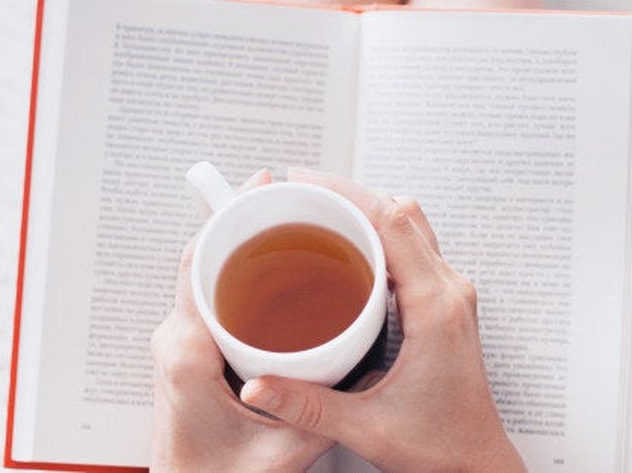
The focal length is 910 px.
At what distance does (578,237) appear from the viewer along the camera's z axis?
0.58 metres

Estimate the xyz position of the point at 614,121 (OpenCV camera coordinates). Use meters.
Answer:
(0.19, -0.07, 0.58)

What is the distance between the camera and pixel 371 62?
0.58 m

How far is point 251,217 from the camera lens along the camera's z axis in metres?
0.45

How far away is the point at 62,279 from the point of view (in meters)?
0.58

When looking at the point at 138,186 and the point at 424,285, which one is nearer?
the point at 424,285

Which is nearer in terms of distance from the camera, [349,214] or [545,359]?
[349,214]

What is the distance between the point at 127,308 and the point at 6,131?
0.21m

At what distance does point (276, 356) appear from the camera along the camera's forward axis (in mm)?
403

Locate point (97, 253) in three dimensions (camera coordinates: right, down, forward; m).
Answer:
(-0.14, 0.01, 0.58)

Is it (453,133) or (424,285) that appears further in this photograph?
(453,133)

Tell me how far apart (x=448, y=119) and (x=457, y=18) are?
65 millimetres

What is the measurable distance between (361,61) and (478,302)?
6.8 inches

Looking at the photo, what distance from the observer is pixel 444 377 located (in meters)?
0.47

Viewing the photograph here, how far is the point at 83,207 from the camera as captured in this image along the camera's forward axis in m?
0.58

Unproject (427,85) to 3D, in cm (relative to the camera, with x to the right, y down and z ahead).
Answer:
(7, -10, 58)

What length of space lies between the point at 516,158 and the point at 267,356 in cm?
26

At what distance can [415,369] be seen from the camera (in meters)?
0.47

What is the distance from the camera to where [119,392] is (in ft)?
1.92

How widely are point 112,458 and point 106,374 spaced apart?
0.18ft

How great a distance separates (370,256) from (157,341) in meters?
0.14
